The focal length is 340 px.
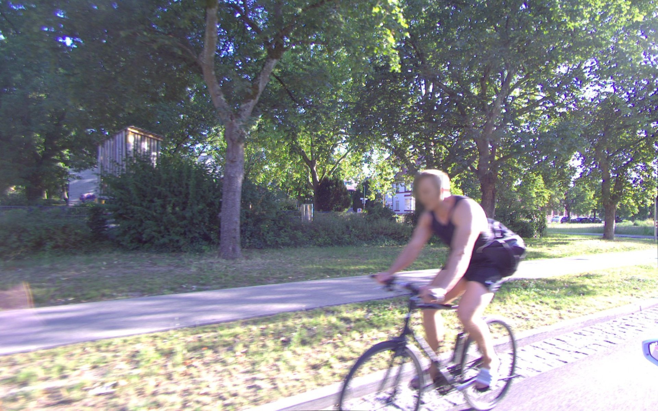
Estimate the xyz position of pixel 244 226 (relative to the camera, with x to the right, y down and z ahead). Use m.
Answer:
(-2.47, 0.49, 9.61)

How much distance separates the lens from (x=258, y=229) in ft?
34.0

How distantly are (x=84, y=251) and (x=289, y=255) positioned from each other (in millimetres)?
4791

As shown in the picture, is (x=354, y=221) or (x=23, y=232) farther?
(x=354, y=221)

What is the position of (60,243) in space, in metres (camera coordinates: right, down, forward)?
(-6.28, 0.79, 7.82)

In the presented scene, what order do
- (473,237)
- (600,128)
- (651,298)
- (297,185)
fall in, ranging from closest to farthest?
(473,237), (651,298), (600,128), (297,185)

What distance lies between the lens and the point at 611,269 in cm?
849

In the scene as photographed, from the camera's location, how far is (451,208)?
2.56m

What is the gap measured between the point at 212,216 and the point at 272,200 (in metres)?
1.71

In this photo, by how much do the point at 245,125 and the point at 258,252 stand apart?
301cm

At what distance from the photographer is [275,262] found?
7440mm

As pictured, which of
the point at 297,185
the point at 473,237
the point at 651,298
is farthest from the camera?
the point at 297,185

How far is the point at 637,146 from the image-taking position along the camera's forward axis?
17.2m

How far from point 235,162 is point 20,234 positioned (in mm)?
4813

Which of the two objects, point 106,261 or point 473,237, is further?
point 106,261

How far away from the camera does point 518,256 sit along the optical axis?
8.50 feet

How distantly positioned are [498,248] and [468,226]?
27 centimetres

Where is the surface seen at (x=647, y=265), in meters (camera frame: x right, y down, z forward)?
(8.76, 1.54, 9.36)

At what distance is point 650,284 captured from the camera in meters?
7.04

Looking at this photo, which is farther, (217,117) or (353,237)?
(353,237)

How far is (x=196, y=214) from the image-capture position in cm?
864

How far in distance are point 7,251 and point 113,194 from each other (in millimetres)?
2247

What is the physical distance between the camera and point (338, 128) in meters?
10.0
